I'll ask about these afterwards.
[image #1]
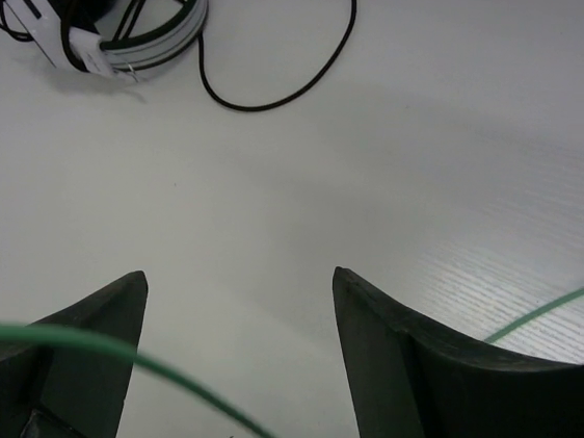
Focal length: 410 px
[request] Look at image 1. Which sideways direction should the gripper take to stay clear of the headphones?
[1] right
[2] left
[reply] 1
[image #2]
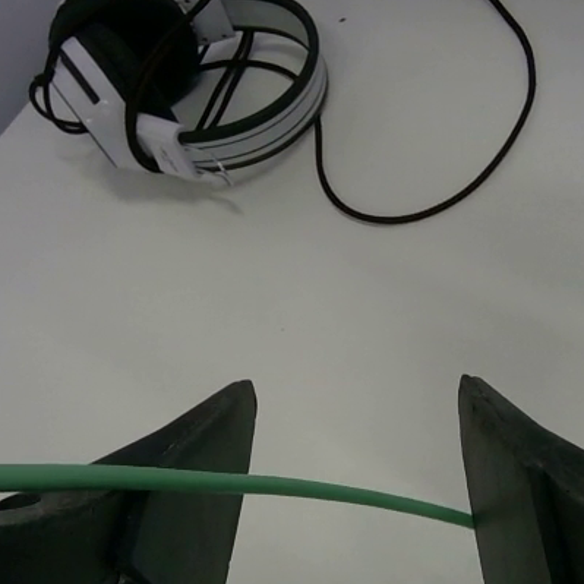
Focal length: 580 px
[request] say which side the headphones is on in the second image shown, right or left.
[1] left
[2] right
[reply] 1
